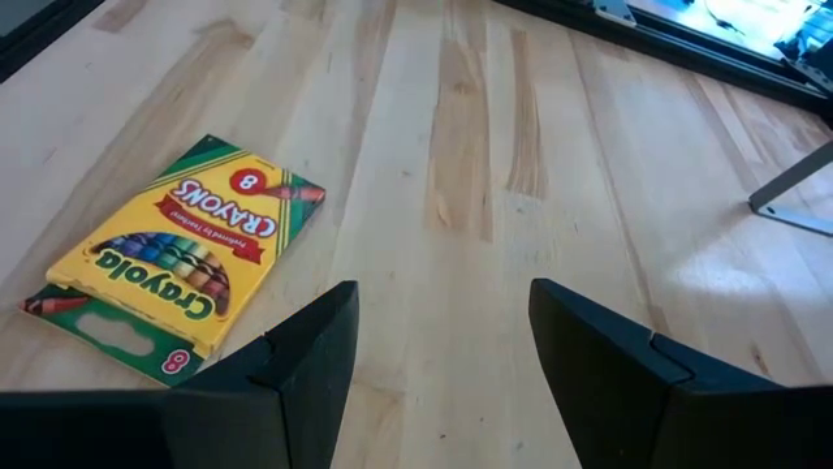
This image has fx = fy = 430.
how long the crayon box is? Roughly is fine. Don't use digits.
Eleven centimetres
